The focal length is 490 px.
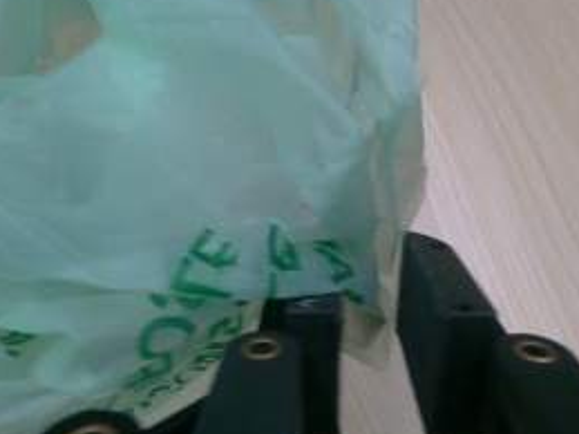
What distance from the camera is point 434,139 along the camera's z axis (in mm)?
286

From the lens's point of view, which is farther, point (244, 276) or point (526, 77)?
point (526, 77)

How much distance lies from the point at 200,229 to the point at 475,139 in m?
0.231

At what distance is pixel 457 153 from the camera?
284 mm

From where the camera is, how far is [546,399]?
0.059 m

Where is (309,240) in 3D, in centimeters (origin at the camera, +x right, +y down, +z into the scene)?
(0.4, 0.5, 10.1)

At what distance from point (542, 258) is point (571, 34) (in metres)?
0.181

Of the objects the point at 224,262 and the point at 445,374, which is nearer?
the point at 445,374

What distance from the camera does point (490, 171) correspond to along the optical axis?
28.1 cm

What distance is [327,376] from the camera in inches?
3.14

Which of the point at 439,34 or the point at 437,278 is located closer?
the point at 437,278

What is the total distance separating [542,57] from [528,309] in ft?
0.597

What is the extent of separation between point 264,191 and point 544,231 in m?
0.220

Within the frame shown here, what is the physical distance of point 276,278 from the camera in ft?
0.320

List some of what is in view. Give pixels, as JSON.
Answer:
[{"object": "bag", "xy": [126, 157]}]

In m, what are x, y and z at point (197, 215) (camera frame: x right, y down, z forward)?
(-0.019, 0.000, 0.106)

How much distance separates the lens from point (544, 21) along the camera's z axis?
0.339 meters

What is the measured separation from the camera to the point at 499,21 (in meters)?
0.335
